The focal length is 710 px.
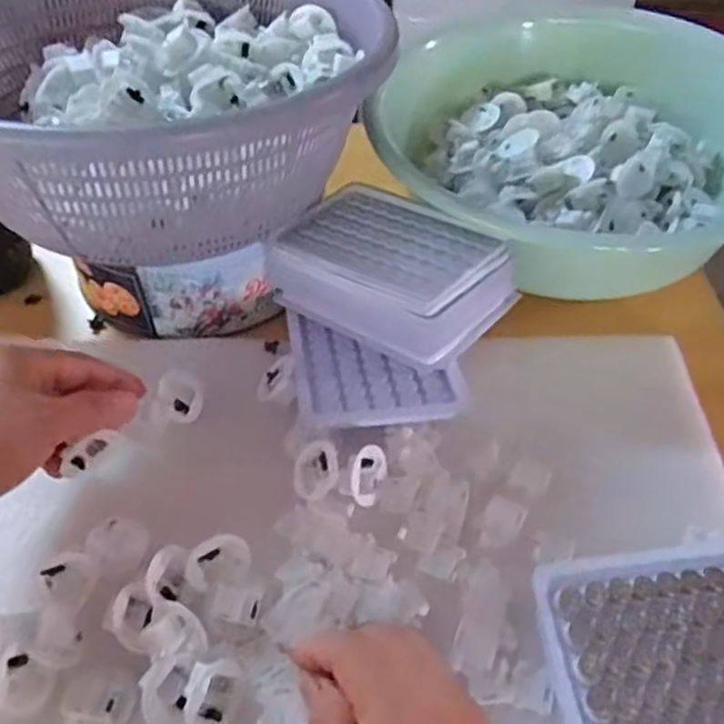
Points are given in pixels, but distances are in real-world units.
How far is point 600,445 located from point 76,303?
370 millimetres

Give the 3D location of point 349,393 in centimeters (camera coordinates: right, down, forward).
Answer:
(-0.7, 1.8, 41.4)

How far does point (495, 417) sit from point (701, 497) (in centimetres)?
12.1

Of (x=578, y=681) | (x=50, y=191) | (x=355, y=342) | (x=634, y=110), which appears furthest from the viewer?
(x=634, y=110)

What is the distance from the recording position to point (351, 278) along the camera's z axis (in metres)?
0.411

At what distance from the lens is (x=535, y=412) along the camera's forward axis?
1.407ft

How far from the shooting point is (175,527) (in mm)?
397

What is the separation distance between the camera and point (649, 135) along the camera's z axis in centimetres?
56.4

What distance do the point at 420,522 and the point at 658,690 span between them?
0.135 m

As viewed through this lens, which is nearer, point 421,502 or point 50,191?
point 50,191

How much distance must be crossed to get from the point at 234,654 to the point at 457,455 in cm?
16.1

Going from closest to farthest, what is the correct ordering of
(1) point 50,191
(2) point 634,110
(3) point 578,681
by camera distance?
(3) point 578,681 < (1) point 50,191 < (2) point 634,110

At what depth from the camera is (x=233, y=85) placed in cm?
43.7

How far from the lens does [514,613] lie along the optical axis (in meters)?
0.350

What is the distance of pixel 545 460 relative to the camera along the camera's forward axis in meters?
0.409

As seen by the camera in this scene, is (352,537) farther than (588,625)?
Yes

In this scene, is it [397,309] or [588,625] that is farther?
[397,309]

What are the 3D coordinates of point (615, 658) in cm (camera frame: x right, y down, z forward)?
(11.3, 13.2, 31.6)

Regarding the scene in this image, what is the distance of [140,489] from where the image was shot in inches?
15.76

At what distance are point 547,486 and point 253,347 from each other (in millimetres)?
204

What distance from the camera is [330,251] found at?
42.7cm

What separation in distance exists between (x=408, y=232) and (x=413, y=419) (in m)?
0.117

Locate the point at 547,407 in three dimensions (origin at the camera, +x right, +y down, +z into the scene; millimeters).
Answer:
(113, 27, 432)
